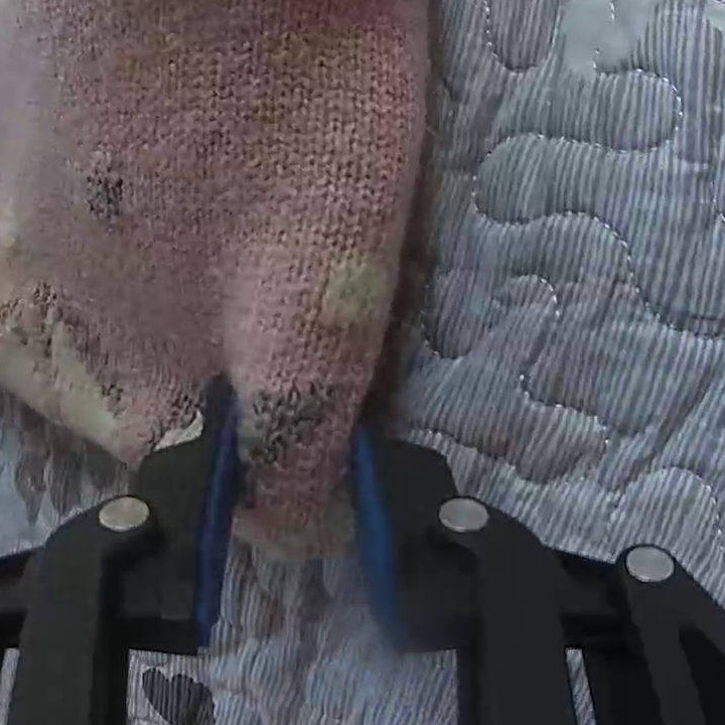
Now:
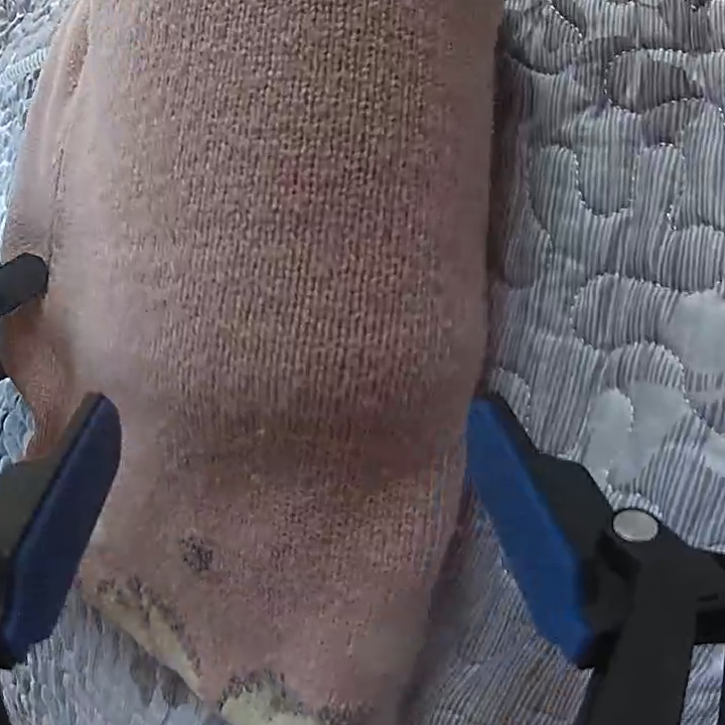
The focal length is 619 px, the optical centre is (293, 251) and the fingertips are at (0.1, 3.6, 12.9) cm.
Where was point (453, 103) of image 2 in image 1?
out of view
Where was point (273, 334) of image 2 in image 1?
out of view
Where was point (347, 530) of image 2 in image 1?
[294, 102]
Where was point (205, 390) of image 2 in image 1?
out of view
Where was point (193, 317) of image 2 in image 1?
out of view
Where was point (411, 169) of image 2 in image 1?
out of view
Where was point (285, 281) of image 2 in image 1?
out of view
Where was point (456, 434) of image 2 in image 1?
[417, 9]
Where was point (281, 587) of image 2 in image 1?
[212, 205]
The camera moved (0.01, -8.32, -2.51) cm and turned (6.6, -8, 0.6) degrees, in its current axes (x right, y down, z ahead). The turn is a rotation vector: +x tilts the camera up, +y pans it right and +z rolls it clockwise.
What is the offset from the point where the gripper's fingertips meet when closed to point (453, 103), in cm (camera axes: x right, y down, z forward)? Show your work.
Match in image 1: out of view, so can't triangulate
Depth ≈ 14.6 cm
Right of the camera ≈ 4.0 cm
Down from the camera ≈ -3.7 cm
Offset = (right, down, depth) − fingertips = (4.0, -3.7, 14.6) − (0.1, 3.6, 12.9) = (3.9, -7.3, 1.7) cm
Would closing now pinch that exact spot? no
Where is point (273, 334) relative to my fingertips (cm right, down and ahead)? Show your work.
Match in image 1: out of view, so can't triangulate
Depth ≈ 14.0 cm
Right of the camera = (x − centre x) × depth ÷ focal length = (273 − 293) × 14.0 ÷ 619 = -0.5 cm
Down from the camera = (y − centre y) × depth ÷ focal length = (334 − 251) × 14.0 ÷ 619 = 1.9 cm
Offset = (right, down, depth) − fingertips = (-0.5, 1.9, 14.0) − (0.1, 3.6, 12.9) = (-0.6, -1.7, 1.1) cm
Would closing now pinch that exact spot? maybe
